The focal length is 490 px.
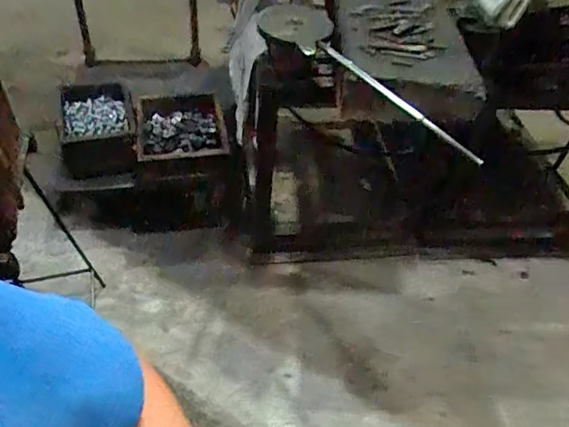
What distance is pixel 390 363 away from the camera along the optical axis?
1628 millimetres

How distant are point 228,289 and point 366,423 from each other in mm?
631

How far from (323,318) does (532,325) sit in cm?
73.8

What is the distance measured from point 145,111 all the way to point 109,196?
35.1cm

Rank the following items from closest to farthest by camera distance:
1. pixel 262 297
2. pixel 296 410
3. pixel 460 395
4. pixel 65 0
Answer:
pixel 296 410 < pixel 460 395 < pixel 262 297 < pixel 65 0

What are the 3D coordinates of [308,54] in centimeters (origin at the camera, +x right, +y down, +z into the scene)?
(5.9, -38.8, 120.4)

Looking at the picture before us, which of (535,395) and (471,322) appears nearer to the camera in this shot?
(535,395)

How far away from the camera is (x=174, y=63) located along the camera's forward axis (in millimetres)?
2218

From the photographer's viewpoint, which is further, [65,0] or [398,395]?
[65,0]

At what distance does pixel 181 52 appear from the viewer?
225.7cm

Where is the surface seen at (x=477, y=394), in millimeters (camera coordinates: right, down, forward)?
(614, 575, 1568)

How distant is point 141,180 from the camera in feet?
5.942

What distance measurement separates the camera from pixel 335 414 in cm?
144.6

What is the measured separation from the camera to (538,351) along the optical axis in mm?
1663

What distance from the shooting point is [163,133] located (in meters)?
1.749

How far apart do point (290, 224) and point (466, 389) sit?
878 millimetres

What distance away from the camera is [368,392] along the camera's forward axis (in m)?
1.543

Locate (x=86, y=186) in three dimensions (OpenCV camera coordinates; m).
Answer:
(-0.752, -0.101, 1.869)

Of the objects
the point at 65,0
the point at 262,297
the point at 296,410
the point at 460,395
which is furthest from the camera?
the point at 65,0

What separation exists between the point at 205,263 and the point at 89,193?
0.520 meters

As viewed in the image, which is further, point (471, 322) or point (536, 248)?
point (536, 248)

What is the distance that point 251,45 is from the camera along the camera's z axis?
1.389 m

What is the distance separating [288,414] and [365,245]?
2.604ft
